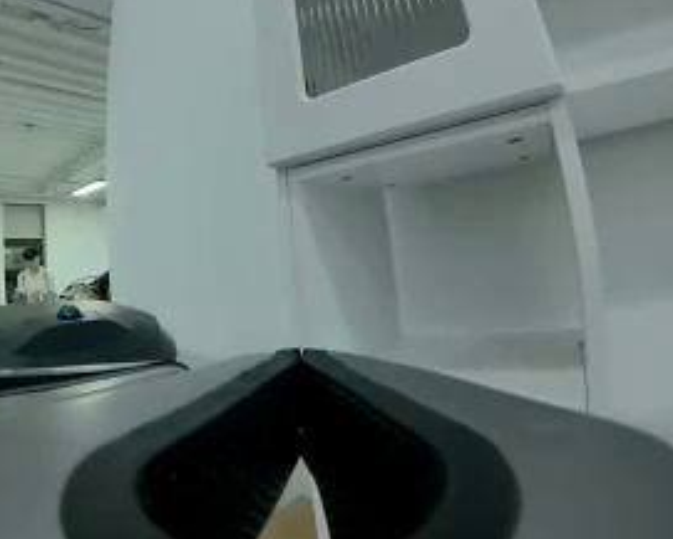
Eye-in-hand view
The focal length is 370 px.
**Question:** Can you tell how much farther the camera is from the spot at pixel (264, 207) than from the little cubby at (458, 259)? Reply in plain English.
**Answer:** The spot at pixel (264, 207) sits 23.9 cm further back.

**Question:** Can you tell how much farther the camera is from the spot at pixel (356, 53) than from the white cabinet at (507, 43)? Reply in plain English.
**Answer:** The spot at pixel (356, 53) sits 7.4 cm further back.

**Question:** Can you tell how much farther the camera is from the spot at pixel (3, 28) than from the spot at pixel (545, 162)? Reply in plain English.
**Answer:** The spot at pixel (3, 28) sits 84.2 cm further back.

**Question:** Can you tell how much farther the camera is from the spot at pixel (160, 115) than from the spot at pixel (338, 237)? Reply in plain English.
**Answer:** The spot at pixel (160, 115) sits 52.6 cm further back.

